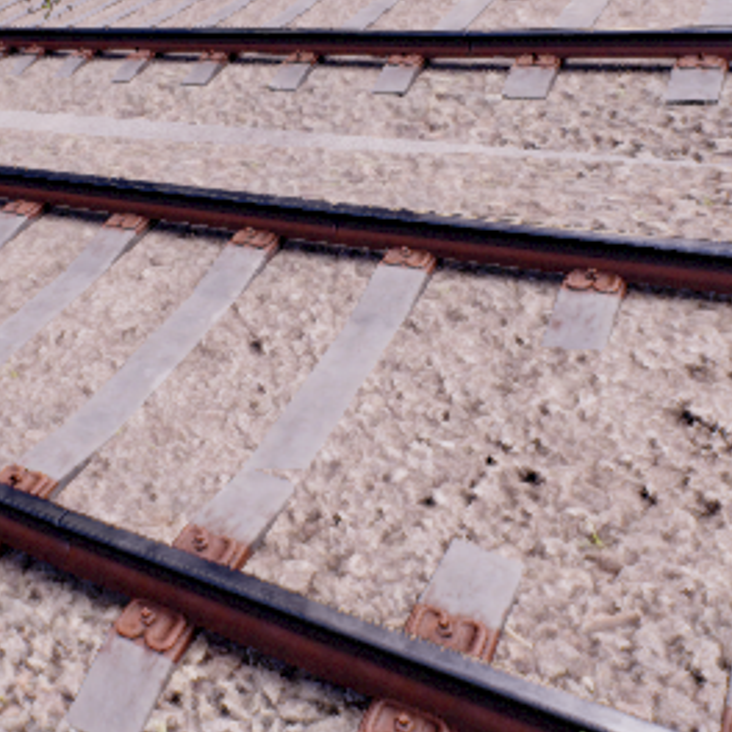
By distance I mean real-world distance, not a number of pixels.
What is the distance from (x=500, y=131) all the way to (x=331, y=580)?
135 inches

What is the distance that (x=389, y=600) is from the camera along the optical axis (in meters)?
3.05

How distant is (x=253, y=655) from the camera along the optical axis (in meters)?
2.98

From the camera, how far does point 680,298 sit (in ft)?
12.7

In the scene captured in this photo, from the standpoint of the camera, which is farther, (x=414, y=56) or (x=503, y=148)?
(x=414, y=56)

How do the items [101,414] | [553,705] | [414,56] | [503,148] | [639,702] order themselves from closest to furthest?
[553,705], [639,702], [101,414], [503,148], [414,56]

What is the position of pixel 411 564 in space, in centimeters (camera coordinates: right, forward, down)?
(14, 314, 62)

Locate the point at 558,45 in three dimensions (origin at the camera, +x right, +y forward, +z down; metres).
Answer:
(1.32, 5.85, -2.21)

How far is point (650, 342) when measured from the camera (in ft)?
12.2

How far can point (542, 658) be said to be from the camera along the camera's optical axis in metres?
2.82

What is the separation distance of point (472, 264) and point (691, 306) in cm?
101

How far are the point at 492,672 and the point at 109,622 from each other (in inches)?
52.2

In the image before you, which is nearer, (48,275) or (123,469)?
(123,469)

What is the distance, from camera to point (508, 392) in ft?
12.0

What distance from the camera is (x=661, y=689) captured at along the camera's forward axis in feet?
8.84

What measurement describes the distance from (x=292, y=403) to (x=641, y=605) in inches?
61.8

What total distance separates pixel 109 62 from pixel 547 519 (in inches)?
250

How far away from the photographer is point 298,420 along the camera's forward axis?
12.3ft

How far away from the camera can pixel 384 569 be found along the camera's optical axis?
314cm

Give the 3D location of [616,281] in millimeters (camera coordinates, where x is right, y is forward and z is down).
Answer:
(1084, 3931, -397)

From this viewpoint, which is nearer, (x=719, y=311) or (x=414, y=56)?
(x=719, y=311)

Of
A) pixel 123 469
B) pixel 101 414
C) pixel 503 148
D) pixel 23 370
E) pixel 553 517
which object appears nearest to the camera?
pixel 553 517

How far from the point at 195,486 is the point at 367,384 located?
0.82 meters
